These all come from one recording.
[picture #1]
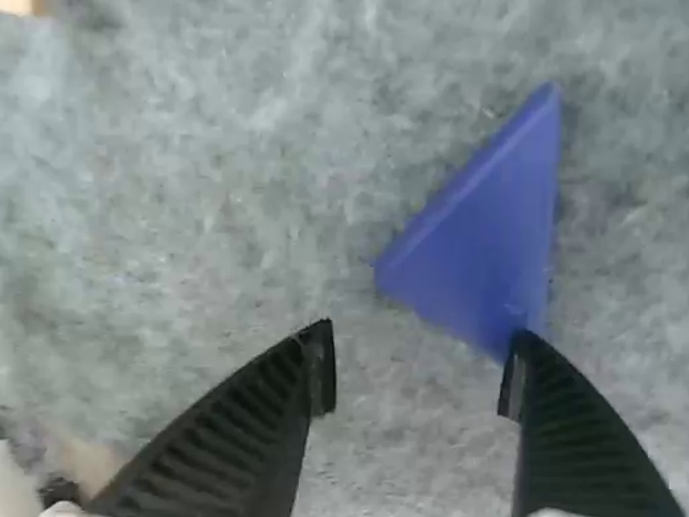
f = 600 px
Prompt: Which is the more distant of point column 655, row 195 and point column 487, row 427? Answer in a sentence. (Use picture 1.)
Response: It would be point column 487, row 427.

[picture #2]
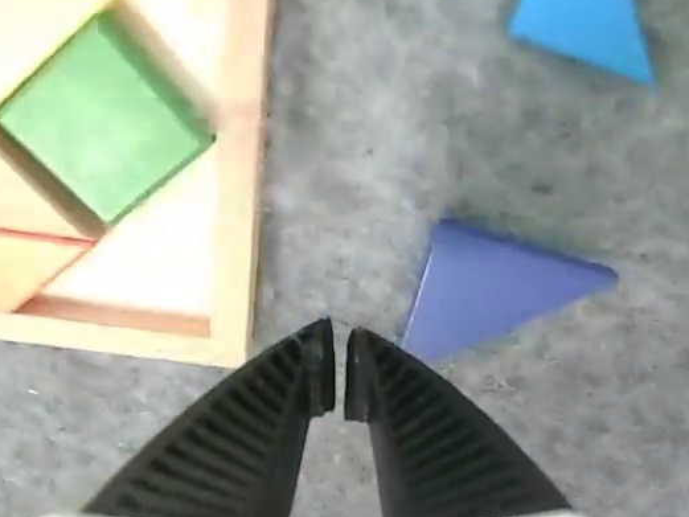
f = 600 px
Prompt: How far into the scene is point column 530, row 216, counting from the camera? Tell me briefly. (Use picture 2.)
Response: Somewhere near 0.153 m.

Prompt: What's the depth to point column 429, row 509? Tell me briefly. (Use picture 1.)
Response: 0.159 m or so.

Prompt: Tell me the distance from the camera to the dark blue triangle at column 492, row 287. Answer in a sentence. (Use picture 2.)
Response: The camera is 0.160 m from the dark blue triangle at column 492, row 287.

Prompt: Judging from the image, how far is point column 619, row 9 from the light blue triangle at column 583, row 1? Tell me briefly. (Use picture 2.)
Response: Around 0.008 m, point to point.

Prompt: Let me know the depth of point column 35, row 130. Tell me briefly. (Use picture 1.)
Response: Close to 0.118 m.

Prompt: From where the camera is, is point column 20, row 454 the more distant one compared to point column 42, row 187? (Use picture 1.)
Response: Yes

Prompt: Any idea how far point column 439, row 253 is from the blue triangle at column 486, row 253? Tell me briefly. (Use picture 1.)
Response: About 0.009 m.

